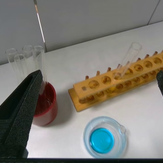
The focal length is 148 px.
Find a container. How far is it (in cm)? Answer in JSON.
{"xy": [104, 137], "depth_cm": 34.5}
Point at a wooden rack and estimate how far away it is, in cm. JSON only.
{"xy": [148, 67], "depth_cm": 36.8}
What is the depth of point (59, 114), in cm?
37.1
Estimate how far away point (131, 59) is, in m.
0.274
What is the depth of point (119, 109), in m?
0.388
